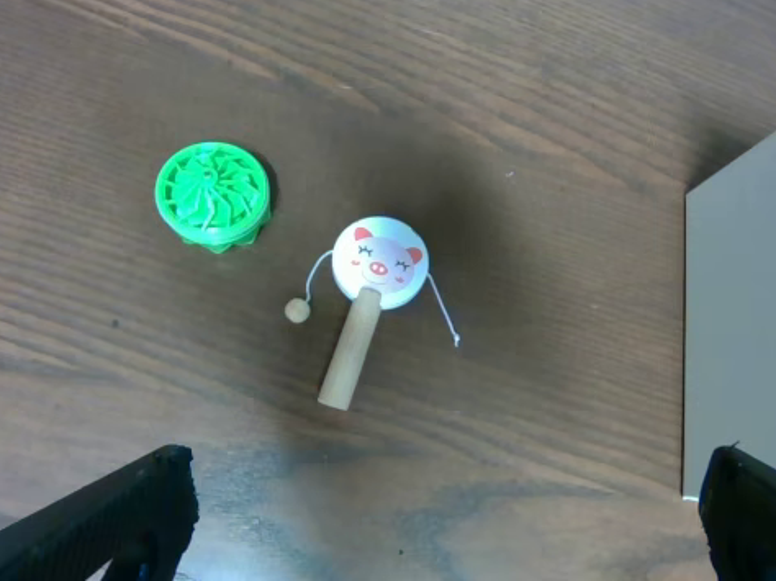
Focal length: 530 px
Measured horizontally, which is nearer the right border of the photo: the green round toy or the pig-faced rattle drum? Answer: the pig-faced rattle drum
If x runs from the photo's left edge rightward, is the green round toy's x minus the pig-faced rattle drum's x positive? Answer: no
